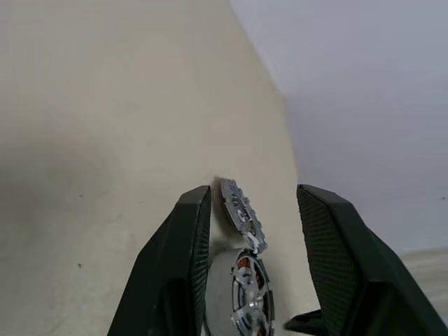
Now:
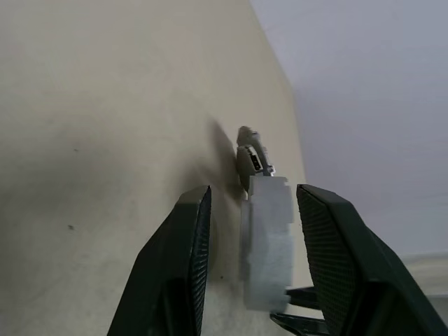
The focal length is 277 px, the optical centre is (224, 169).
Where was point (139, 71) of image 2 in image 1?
[124, 96]
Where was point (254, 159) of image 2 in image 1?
moved
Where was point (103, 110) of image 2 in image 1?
[91, 140]
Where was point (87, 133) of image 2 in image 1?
[76, 163]
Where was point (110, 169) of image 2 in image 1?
[100, 195]
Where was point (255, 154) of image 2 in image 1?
moved
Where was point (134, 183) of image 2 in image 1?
[124, 205]
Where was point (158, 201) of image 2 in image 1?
[149, 220]
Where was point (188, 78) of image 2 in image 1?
[174, 95]
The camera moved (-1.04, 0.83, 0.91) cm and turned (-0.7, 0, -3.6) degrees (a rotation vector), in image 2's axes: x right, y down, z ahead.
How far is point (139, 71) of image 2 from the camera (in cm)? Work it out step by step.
Match in image 1: (124, 96)
Lens distortion: small
Without the rotation = (124, 96) rotated by (0.7, 0, 3.6) degrees = (129, 86)
Shift in y = 86 − 71 = 15 px
Pixels from centre = 86 − 169 = -83 px
Depth = (focal length × move down − pixels from centre × move ahead) ÷ shift = (277 × 0.83 − (-83) × 0.91) ÷ 15 = (229.91 − (-75.53)) ÷ 15 = 305.44 ÷ 15 = 20.4 cm
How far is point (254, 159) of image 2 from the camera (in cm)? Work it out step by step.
Match in image 1: it moved, so can't triangulate
Depth by eye ≈ 25.5 cm
